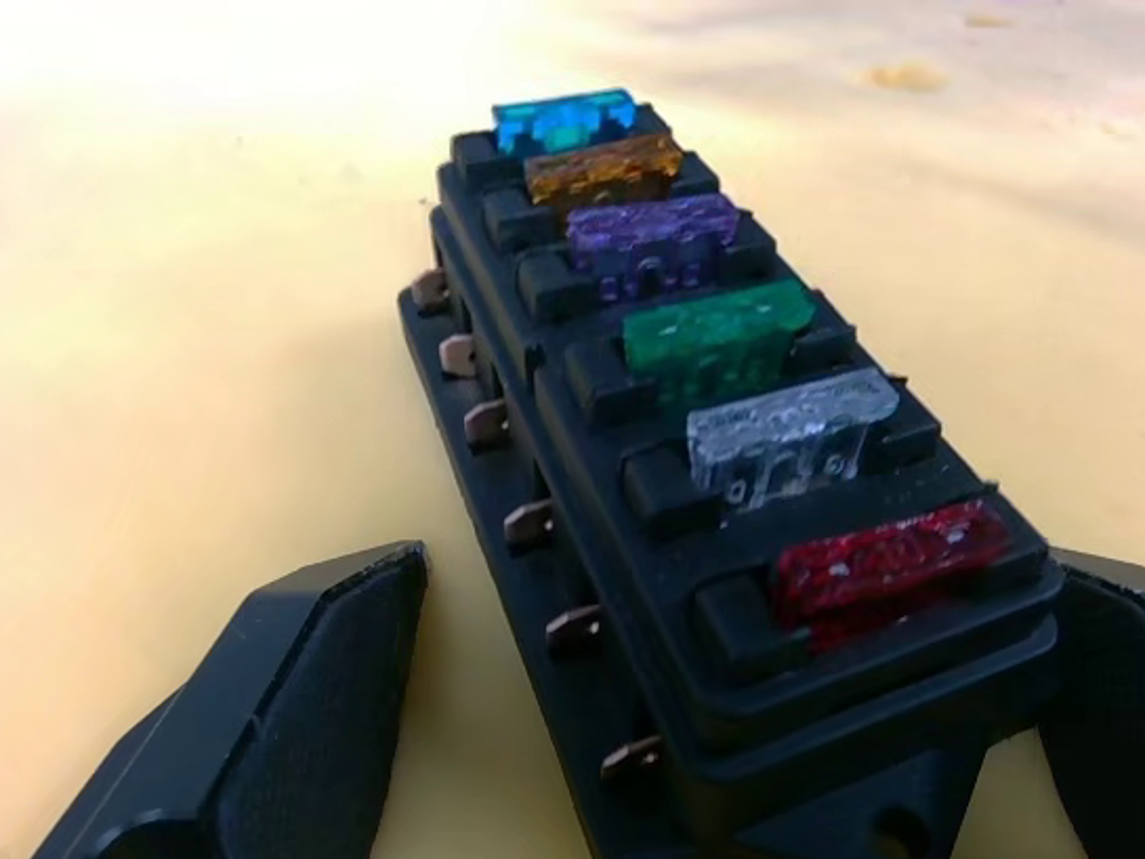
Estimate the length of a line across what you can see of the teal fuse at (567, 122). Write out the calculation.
True span: about 2.0 cm
Opposite edges: (497, 133), (634, 113)
Span in the image = sqrt((634 - 497)^2 + (133 - 113)^2) = 138 px
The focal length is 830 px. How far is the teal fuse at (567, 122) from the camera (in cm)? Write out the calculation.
Distance = focal length * true span / span in the image = 830 * 2.0 / 138 = 12.0 cm
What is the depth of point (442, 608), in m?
0.104
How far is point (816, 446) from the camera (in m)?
0.079
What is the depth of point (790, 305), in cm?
9.3
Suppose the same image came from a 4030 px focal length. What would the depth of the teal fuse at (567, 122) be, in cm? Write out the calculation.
Distance = focal length * true span / span in the image = 4030 * 2.0 / 138 = 58.4 cm
